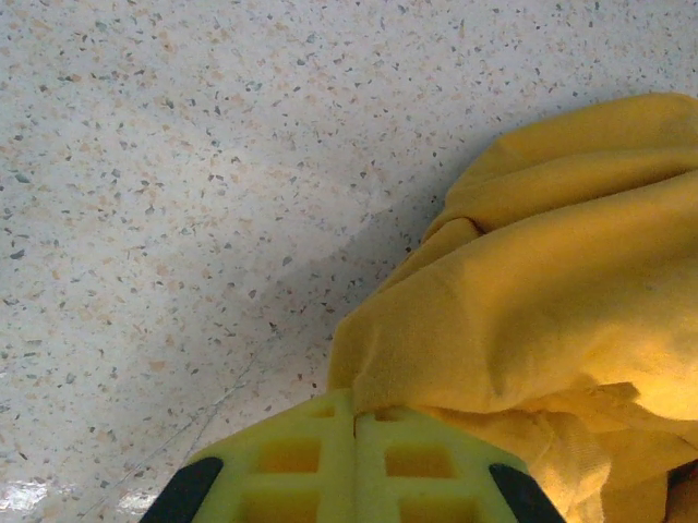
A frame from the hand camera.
The depth of pixel (136, 428) is 152 mm.
The depth of pixel (494, 251) is 126 mm.
The depth of pixel (550, 26) is 215 mm.
The depth of pixel (512, 394) is 111 mm.
The depth of pixel (26, 75) is 143 mm.
The depth of pixel (625, 113) is 199 mm.
